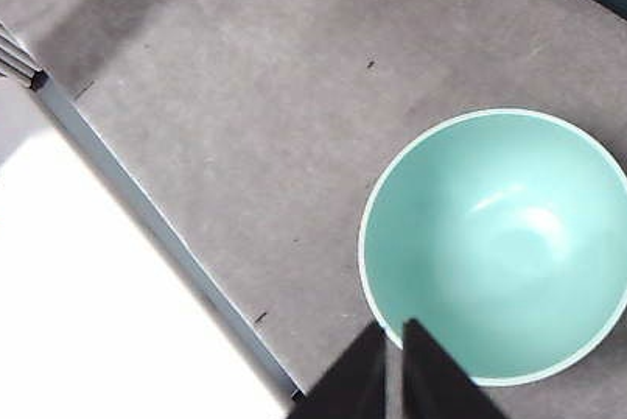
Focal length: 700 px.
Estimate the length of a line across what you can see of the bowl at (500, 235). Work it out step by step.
Physical size ≈ 12.1 cm
Edge pixels: (377, 184), (626, 301)
Size in pixels = √((626 − 377)² + (301 − 184)²) = 275 px
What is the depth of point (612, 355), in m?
0.317
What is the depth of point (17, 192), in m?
0.475
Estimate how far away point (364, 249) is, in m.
0.321
